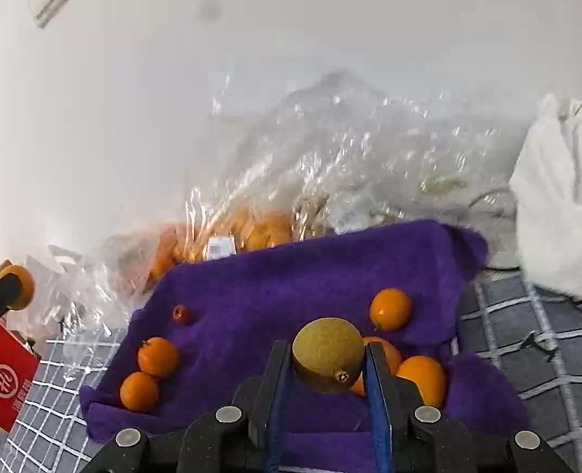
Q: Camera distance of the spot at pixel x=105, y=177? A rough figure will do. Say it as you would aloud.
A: fifty-three centimetres
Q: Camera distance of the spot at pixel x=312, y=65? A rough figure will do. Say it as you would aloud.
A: thirty-seven centimetres
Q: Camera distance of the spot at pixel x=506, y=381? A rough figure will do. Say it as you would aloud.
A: fifteen centimetres
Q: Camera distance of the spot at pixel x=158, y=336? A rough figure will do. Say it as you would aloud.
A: thirty-five centimetres
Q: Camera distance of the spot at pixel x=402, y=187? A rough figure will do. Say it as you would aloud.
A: thirty-six centimetres
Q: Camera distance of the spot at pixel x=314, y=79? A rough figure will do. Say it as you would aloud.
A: thirty-eight centimetres
